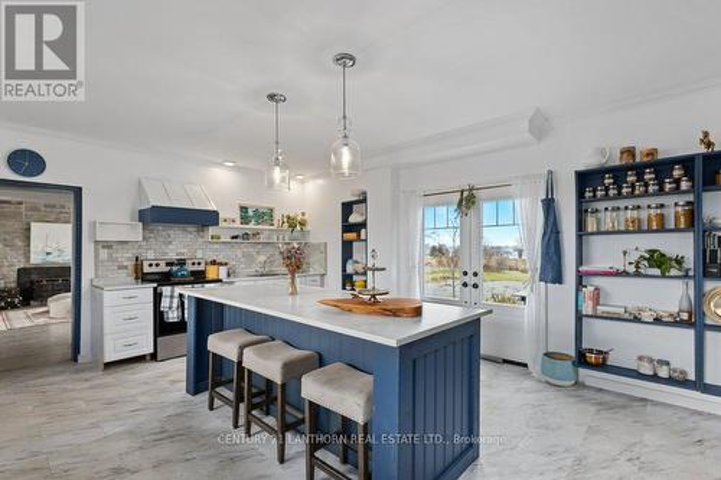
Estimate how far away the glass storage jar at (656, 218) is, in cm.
314.5
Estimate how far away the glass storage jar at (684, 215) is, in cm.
299.2
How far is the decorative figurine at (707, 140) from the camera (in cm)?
288.5
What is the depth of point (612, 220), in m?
3.406
